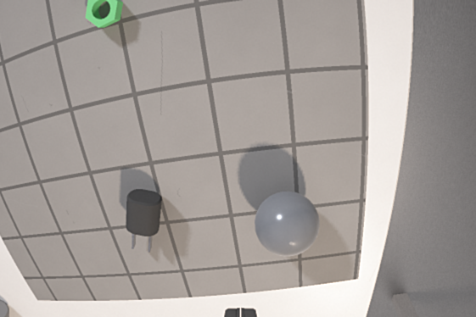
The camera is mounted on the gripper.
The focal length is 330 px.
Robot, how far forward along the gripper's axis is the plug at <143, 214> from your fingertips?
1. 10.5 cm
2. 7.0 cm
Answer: 1
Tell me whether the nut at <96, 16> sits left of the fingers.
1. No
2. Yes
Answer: 2
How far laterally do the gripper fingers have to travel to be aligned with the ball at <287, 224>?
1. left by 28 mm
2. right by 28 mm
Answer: 2
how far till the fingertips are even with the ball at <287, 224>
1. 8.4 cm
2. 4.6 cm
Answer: 1
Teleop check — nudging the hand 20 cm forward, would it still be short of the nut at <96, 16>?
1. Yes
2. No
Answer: 2
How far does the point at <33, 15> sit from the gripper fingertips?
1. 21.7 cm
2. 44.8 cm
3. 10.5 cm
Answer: 1
